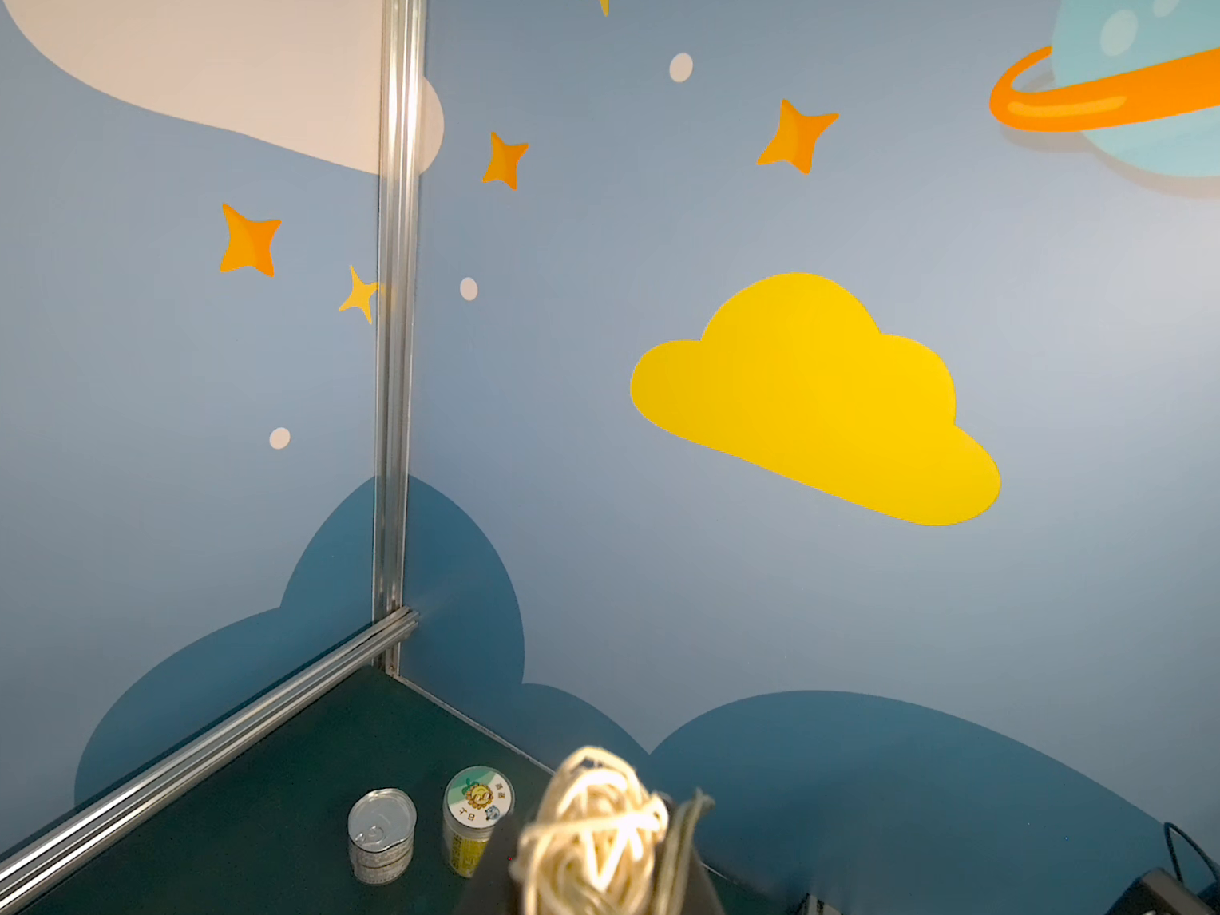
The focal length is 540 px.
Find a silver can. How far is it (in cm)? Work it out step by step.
Position in the image: (383, 816)
Endpoints: (348, 836), (412, 836)
Size in pixels = 412 − 348 = 64 px
Actual size ≈ 6.8 cm
Distance = focal length × actual size ÷ size in pixels = 540 × 6.8 ÷ 64 = 57.4 cm
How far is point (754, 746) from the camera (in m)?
0.66
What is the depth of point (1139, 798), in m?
0.49
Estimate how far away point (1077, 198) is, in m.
0.39
